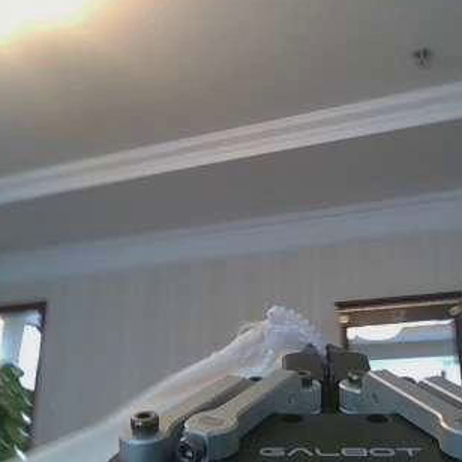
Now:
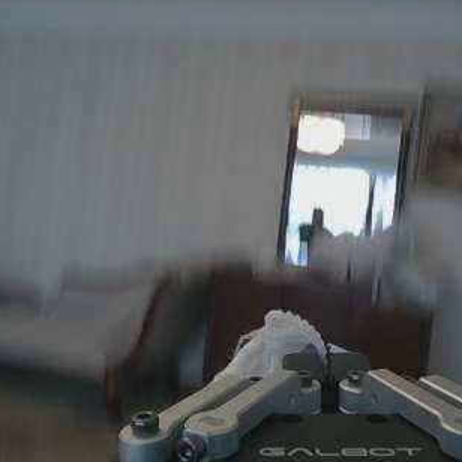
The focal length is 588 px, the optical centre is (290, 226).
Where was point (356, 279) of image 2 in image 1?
out of view
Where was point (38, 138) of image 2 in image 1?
[102, 376]
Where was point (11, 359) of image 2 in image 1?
out of view
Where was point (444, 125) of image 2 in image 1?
out of view
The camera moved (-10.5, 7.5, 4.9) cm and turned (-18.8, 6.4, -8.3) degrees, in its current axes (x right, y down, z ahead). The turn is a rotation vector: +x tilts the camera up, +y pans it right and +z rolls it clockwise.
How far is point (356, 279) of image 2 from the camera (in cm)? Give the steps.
In image 1: out of view, so can't triangulate
Estimated depth: about 295.5 cm
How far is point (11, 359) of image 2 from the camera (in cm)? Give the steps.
In image 1: out of view, so can't triangulate
Estimated depth: about 309.4 cm
